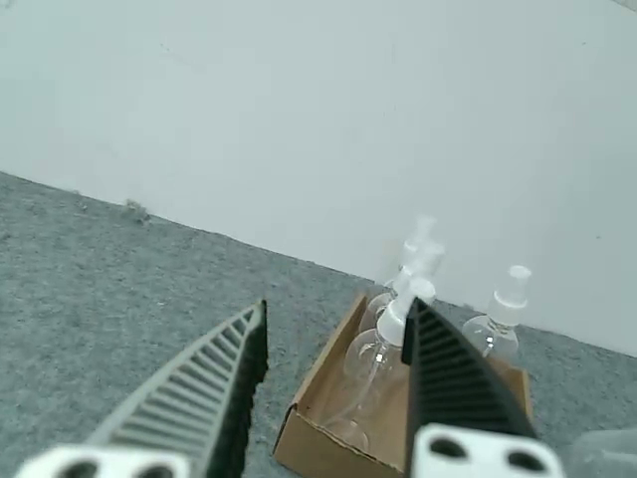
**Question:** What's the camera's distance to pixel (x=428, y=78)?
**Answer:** 470mm from the camera.

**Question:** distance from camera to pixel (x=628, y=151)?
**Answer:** 485mm from the camera.

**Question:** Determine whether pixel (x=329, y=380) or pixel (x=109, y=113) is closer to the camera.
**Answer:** Should be pixel (x=329, y=380).

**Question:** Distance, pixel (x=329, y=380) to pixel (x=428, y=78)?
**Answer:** Straight line: 320mm.

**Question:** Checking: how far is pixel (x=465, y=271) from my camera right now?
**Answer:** Roughly 569mm from the viewpoint.

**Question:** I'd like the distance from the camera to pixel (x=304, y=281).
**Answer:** Pixel (x=304, y=281) sits about 532mm away.

